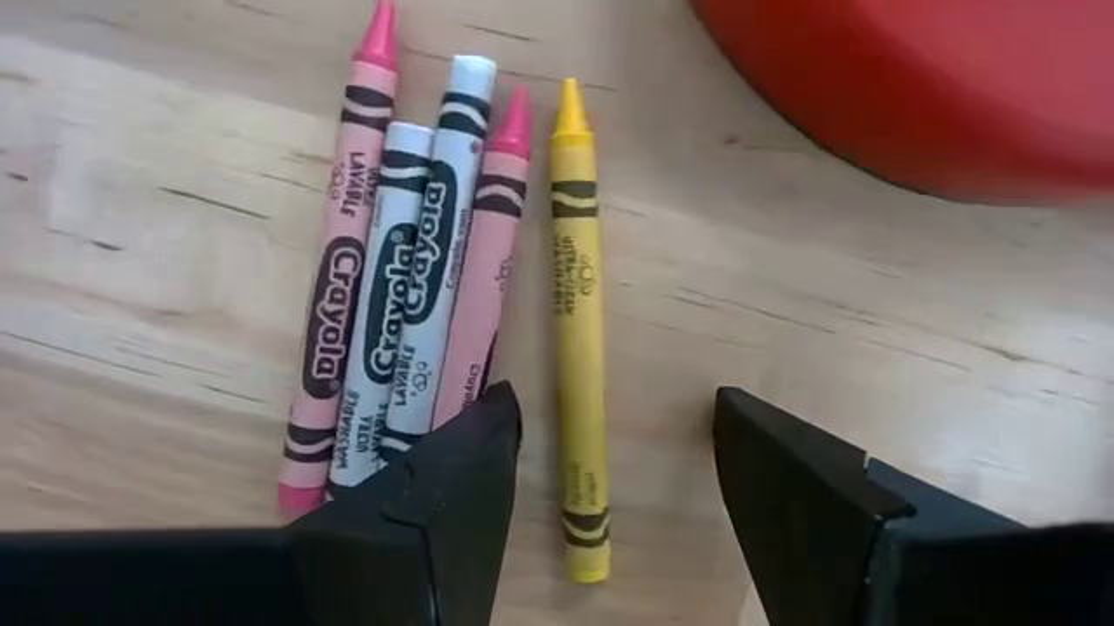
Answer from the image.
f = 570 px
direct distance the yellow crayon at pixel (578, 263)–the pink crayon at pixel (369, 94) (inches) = 1.9
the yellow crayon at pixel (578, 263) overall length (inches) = 3.7
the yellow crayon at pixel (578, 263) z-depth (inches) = 4.0
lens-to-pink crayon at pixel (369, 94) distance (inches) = 3.9
